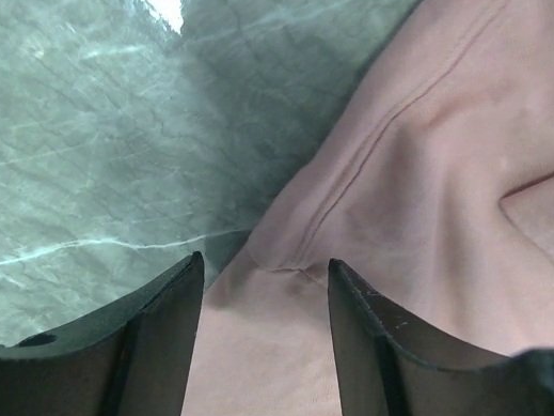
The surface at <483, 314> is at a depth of 0.174 m.
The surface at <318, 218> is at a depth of 0.144 m.
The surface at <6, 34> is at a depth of 0.120 m.
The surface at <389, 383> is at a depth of 0.064 m.
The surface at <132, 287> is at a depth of 0.172 m.
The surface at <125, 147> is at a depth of 0.138 m.
